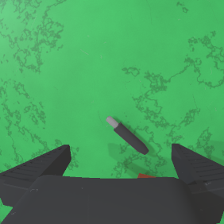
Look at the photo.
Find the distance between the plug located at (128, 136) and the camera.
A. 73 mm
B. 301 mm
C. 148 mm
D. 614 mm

C. 148 mm

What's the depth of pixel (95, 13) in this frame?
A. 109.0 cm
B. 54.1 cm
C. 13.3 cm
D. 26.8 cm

C. 13.3 cm

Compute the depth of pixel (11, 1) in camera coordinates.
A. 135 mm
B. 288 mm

A. 135 mm

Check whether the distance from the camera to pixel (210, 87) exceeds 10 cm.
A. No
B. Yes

B. Yes

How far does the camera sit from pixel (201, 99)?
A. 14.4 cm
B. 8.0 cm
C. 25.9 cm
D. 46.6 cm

A. 14.4 cm

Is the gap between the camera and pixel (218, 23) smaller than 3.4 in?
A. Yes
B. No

B. No

